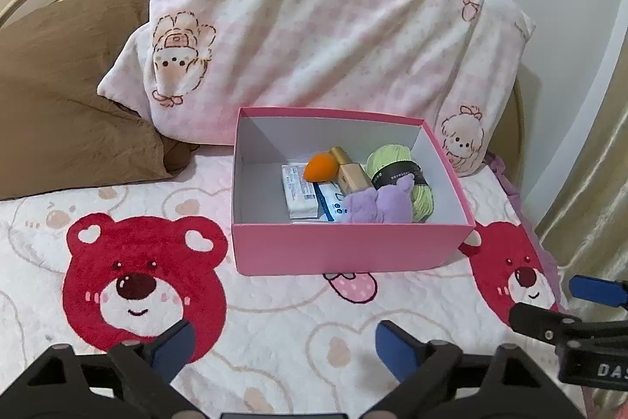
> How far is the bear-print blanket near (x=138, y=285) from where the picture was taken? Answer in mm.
380 millimetres, roughly.
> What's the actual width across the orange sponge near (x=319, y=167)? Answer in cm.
About 4.7 centimetres across.
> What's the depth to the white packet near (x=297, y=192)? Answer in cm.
The white packet near (x=297, y=192) sits about 45.2 centimetres away.
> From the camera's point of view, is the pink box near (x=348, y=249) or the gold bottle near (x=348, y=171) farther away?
The farther one is the gold bottle.
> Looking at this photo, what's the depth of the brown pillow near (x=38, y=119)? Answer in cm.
I'd estimate 38.4 centimetres.
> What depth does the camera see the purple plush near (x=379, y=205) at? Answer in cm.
I'd estimate 39.1 centimetres.
